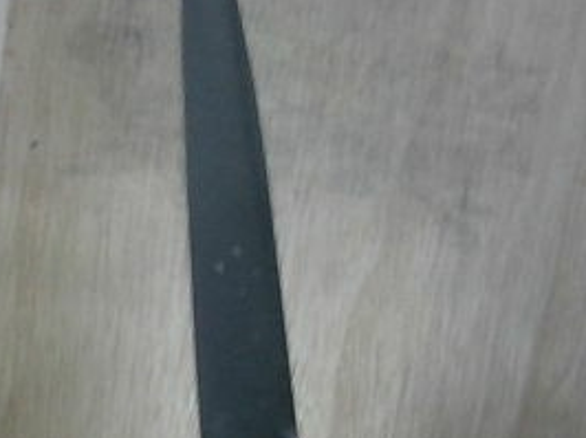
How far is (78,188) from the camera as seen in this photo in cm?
27.1

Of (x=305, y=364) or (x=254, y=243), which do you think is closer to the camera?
(x=254, y=243)

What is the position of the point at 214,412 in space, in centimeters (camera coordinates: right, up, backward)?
(-1.1, -2.8, -14.4)

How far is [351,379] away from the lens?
0.28 meters

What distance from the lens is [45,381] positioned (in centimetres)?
26.8

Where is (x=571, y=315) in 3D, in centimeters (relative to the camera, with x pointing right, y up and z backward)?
(7.4, -2.6, -28.3)

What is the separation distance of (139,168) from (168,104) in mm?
18

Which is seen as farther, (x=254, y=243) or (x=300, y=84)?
(x=300, y=84)

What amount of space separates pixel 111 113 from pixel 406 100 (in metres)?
0.08

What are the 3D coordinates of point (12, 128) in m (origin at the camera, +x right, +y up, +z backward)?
(-0.075, 0.024, -0.270)

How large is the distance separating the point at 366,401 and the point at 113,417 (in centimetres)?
6.9

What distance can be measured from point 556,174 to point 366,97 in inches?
2.15

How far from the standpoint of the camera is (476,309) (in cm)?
28.0

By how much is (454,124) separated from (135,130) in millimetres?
85

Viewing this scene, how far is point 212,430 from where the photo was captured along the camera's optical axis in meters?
0.14

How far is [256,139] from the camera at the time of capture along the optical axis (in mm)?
151

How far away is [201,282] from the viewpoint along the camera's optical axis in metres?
0.15

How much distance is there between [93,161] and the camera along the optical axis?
0.892 ft

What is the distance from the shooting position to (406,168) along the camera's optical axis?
0.28 metres

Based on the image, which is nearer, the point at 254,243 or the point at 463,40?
the point at 254,243
